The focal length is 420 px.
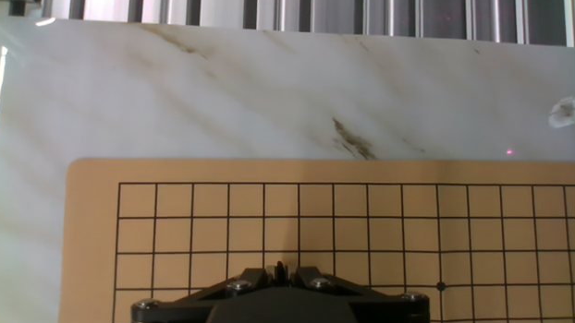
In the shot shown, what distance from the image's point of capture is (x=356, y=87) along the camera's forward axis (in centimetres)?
29.3

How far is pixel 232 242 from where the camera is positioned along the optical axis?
274 mm

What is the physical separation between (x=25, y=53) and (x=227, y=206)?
169mm

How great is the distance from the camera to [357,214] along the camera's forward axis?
28.2 cm

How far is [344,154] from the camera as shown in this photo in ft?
0.94

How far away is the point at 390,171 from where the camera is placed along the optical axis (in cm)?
28.7

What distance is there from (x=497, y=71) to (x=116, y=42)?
0.27 meters

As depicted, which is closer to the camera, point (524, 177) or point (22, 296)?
point (22, 296)

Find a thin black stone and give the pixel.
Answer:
(281,267)

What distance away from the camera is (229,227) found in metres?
0.28

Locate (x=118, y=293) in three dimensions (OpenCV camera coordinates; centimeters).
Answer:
(-10.7, 8.4, 26.6)

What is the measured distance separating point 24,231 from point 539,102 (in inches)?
14.20

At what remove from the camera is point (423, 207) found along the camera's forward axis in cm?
28.6

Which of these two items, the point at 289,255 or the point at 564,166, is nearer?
the point at 289,255

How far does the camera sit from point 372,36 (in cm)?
29.8

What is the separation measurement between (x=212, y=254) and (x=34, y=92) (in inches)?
6.24

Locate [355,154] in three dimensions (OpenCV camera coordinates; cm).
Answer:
(4.7, -0.5, 28.8)
